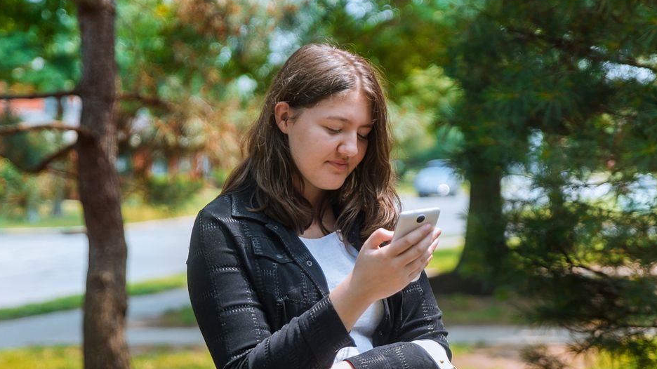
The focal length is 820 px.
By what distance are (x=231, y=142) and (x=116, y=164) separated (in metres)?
0.81

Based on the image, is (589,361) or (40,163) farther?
(40,163)

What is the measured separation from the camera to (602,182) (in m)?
3.30

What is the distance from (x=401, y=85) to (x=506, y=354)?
18.6 feet

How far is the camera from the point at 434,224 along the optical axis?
1.43m

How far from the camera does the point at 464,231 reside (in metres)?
4.36

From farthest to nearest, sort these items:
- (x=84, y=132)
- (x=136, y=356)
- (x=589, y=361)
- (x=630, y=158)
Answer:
(x=136, y=356) > (x=84, y=132) > (x=589, y=361) > (x=630, y=158)

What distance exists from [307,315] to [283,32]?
449cm

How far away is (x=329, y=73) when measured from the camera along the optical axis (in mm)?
1663

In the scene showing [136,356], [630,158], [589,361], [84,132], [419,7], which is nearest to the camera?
[630,158]

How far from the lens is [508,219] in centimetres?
372

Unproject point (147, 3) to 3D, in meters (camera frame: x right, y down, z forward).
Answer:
(-1.52, -1.52, 6.88)

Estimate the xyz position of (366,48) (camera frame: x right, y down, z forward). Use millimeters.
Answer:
(451, -1631, 9825)

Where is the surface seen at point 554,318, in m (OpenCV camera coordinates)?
(0.98, 0.58, 3.52)

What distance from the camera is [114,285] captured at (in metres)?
5.04

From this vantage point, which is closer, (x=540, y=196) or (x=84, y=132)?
(x=540, y=196)

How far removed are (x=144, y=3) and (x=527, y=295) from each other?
14.5 feet

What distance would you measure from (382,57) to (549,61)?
23.1ft

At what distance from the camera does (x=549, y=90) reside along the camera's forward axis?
318 centimetres

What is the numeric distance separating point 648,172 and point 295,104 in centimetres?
180

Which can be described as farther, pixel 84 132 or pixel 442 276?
pixel 442 276

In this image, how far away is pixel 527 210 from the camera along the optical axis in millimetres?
3718

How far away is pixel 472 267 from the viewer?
152 inches
